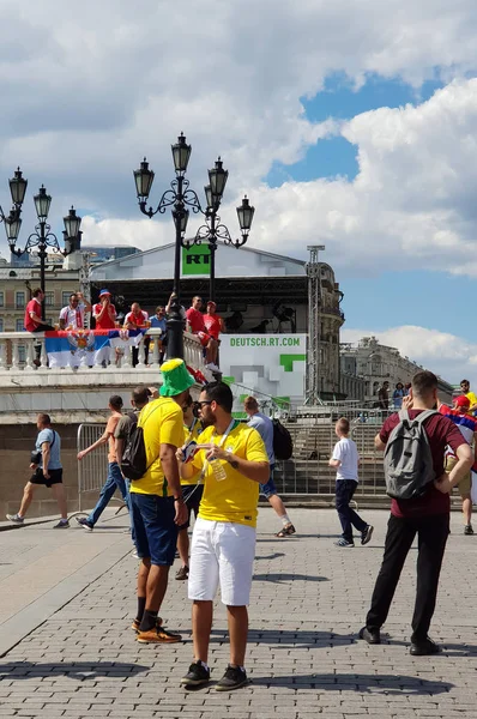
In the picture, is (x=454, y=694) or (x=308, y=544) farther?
(x=308, y=544)

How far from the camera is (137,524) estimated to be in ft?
27.2

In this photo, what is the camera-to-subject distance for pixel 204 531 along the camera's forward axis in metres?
6.88

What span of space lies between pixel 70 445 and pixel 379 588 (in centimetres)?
1405

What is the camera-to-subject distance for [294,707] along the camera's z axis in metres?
6.19

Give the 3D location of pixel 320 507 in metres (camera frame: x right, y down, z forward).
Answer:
(1.46, 2.64, 21.23)

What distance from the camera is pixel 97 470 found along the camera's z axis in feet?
64.3

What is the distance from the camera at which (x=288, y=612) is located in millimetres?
9070

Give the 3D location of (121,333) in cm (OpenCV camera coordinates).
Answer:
(-214, -47, 2180)

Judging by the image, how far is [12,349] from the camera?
2214 centimetres

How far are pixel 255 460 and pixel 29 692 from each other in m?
1.78

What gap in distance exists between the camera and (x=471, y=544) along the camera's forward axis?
47.0 ft

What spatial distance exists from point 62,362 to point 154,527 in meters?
14.3

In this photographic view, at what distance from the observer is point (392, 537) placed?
7.88 metres

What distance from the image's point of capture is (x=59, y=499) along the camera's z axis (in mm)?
16344

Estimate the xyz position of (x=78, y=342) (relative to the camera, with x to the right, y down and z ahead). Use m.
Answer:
(-2.93, -0.32, 21.84)

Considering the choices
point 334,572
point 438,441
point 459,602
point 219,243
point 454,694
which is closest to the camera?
point 454,694

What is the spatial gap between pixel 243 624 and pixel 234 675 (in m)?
0.28

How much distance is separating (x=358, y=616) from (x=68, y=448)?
13.0 metres

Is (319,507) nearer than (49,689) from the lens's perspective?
No

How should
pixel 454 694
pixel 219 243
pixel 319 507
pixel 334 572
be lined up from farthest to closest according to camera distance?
pixel 219 243, pixel 319 507, pixel 334 572, pixel 454 694

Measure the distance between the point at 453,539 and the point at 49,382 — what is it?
9355 millimetres

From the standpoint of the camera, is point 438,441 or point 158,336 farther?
point 158,336
